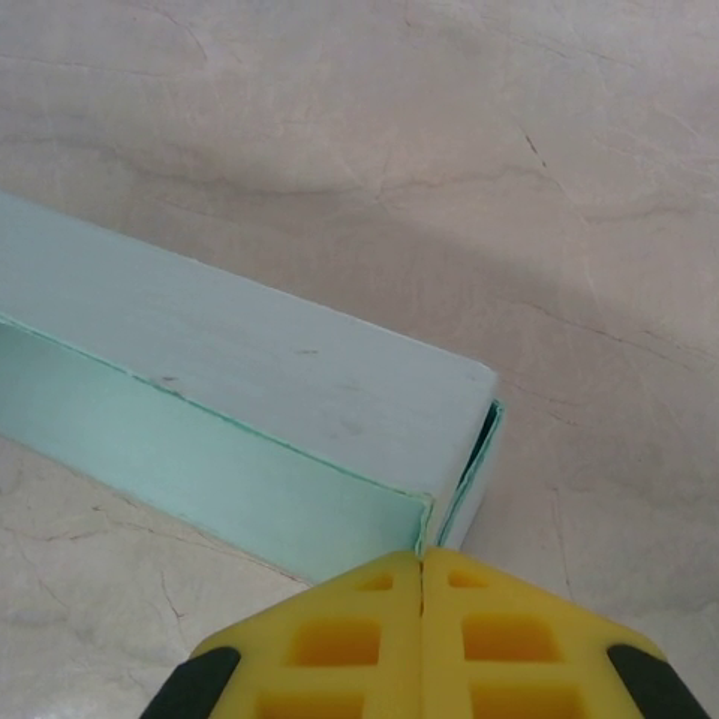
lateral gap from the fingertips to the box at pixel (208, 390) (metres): left 0.036
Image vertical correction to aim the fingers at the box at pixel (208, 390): up
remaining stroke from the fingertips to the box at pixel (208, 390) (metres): 0.019
